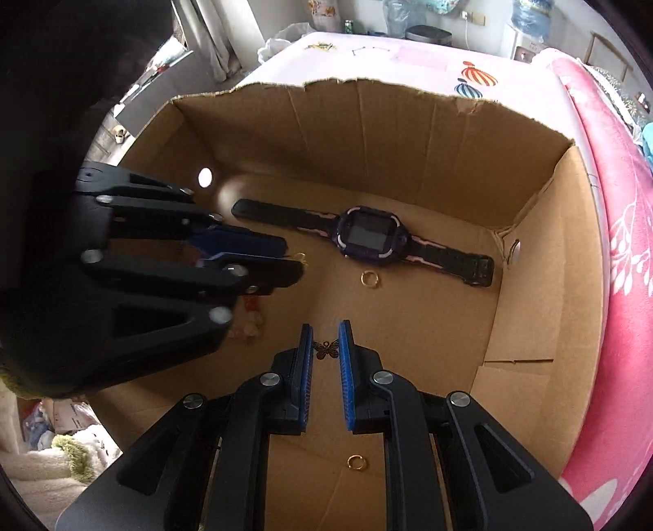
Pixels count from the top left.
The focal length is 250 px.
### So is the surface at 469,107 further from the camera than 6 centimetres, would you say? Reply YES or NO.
YES

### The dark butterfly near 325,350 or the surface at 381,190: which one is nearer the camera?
dark butterfly near 325,350

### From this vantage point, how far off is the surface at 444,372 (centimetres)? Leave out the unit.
15.2

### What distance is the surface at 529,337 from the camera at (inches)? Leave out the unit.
3.7

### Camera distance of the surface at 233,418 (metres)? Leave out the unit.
0.061

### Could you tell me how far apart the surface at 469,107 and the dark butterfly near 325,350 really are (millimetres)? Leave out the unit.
159

